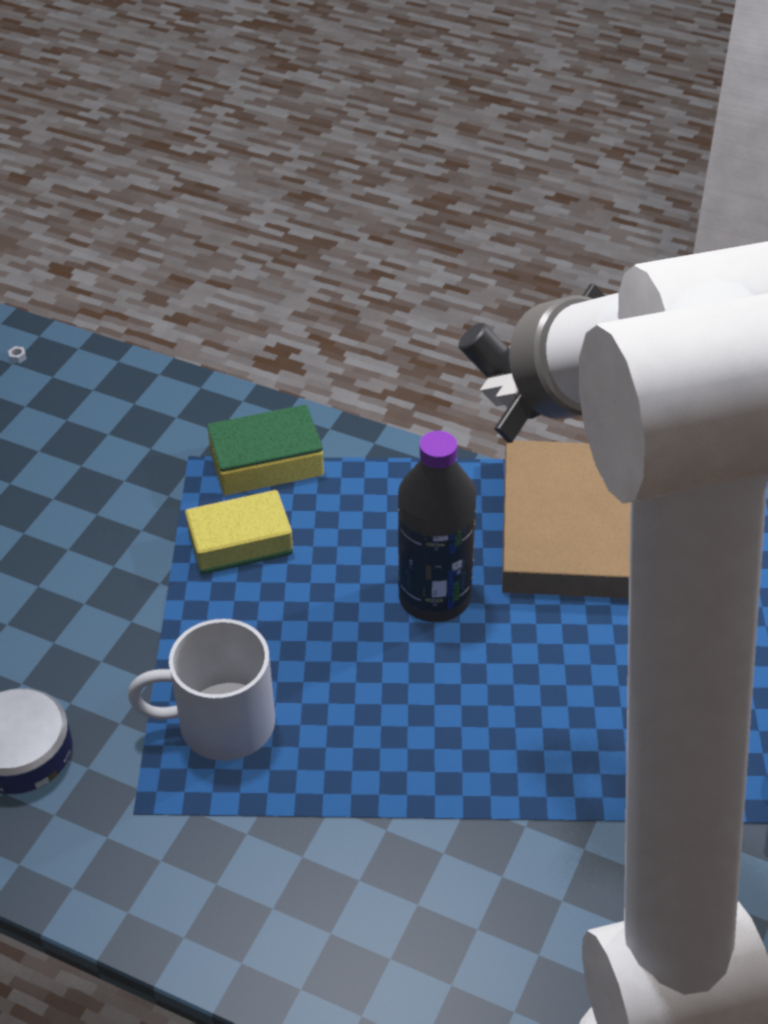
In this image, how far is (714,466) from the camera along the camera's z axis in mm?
711

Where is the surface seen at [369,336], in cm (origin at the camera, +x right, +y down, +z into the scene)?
(-2.6, -31.4, 276.6)

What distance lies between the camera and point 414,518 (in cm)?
126.3

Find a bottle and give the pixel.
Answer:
(436, 533)

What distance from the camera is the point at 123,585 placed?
54.48 inches

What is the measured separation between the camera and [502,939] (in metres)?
1.142

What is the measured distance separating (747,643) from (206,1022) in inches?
21.46

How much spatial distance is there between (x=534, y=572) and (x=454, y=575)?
82 millimetres

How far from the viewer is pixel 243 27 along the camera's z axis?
352.1 cm

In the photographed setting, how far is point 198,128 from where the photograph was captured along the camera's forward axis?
323.5 cm

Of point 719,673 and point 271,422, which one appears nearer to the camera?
point 719,673

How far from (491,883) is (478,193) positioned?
2.104 m

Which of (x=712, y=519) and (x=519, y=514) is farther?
(x=519, y=514)

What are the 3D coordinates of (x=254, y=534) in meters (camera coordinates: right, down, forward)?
(-0.116, 0.020, 1.380)

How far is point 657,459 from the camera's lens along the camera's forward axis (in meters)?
0.699

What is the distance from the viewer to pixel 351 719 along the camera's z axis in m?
1.279

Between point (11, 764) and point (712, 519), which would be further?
point (11, 764)

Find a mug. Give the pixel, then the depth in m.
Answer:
(216,671), 1.287 m

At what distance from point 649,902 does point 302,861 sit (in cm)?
37.3
